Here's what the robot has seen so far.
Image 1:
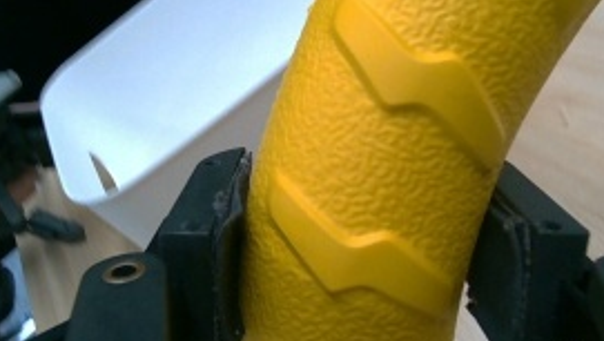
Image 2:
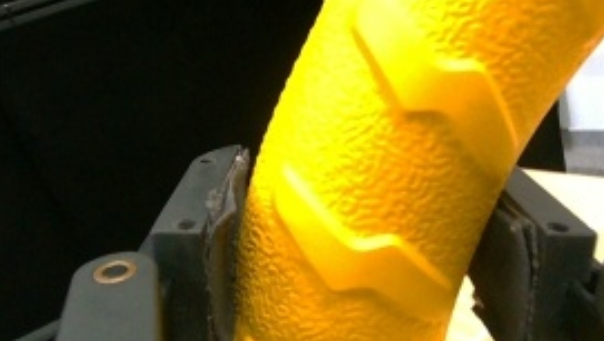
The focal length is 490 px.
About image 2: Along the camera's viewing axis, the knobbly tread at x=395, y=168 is 6.6 cm out.
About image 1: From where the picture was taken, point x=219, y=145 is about 23.9 cm away.
